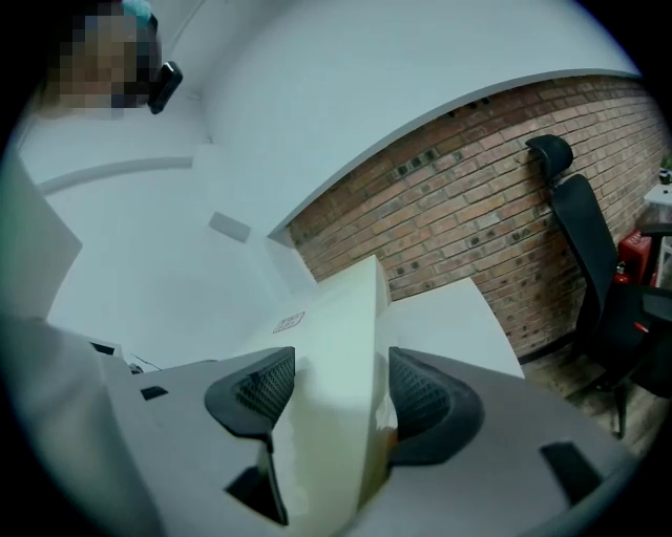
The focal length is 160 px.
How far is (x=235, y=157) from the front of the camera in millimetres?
786

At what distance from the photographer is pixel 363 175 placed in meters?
0.70

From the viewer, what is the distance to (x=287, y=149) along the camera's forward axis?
64.3 centimetres

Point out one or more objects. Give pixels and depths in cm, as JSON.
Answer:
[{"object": "table", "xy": [452, 320], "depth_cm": 49.1}]

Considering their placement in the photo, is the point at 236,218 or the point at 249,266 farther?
the point at 249,266

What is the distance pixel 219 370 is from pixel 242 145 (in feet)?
3.89

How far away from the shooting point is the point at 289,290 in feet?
2.95

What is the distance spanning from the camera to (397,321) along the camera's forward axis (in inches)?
26.96

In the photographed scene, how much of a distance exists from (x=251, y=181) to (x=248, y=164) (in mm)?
115

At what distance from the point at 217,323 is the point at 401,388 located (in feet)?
2.96

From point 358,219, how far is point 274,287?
0.61 meters

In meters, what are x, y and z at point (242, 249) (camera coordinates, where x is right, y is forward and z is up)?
(-0.603, 0.896, 0.127)

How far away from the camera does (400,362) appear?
0.09 meters

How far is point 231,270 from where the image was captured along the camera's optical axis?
814mm

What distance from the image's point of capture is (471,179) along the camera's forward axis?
19.84 inches

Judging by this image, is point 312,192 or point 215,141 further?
point 215,141

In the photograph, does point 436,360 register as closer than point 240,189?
Yes

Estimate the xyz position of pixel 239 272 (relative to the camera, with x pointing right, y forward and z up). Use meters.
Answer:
(-0.582, 0.846, -0.016)
